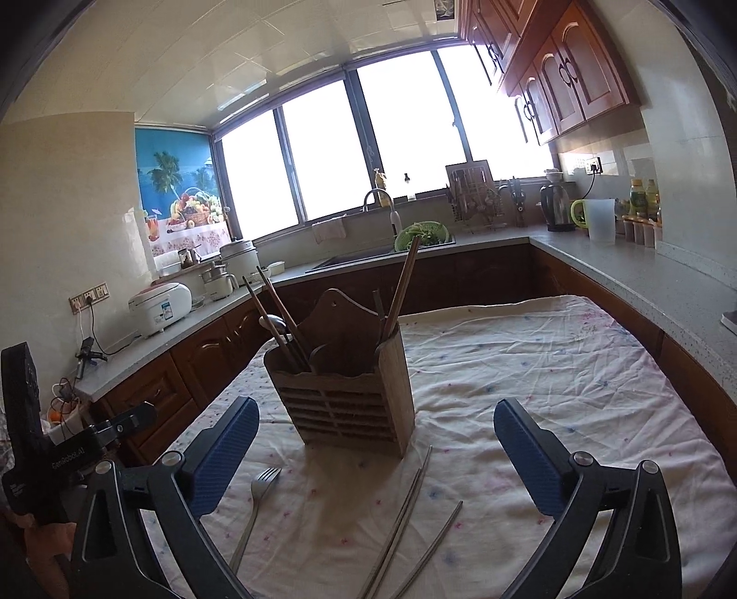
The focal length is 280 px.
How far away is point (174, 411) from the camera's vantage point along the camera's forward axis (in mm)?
879

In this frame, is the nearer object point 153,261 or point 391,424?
point 391,424

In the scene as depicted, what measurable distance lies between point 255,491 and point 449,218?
171.4 cm

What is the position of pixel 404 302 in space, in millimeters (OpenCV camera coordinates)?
(146, -63, 1367)

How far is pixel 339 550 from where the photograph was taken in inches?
7.49

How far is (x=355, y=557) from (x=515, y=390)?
0.283 m

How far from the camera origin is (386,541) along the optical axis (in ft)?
0.631

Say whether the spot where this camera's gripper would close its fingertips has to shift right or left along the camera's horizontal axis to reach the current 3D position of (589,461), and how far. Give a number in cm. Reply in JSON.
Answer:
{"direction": "right", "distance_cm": 6.2}

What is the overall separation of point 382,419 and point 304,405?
0.095 metres

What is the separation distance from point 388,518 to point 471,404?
0.185 meters

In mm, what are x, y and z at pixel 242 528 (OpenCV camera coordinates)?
(-142, 230, 218)

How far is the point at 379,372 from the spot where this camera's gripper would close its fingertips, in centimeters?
12.4

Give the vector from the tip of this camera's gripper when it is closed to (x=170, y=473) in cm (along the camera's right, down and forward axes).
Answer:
(-5.8, 0.8, -7.4)

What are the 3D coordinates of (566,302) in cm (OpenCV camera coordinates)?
(40.0, -2.8, 49.5)

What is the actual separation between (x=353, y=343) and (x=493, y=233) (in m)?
1.249

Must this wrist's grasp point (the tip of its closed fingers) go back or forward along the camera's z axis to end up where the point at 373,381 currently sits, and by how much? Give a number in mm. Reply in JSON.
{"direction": "forward", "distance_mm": 131}

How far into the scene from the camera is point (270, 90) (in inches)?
64.72

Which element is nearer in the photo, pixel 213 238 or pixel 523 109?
pixel 523 109

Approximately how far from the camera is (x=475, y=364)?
1.400ft

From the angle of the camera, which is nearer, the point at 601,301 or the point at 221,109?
the point at 601,301

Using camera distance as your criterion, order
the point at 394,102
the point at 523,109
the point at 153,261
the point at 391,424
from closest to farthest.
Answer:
the point at 391,424 < the point at 523,109 < the point at 153,261 < the point at 394,102

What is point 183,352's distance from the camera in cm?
97.7

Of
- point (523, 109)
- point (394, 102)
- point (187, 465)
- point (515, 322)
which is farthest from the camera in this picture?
point (394, 102)

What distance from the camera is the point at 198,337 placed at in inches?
42.00

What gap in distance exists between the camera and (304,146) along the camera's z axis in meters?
1.886

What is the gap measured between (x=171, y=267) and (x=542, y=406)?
1.945m

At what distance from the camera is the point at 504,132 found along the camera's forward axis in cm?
150.2
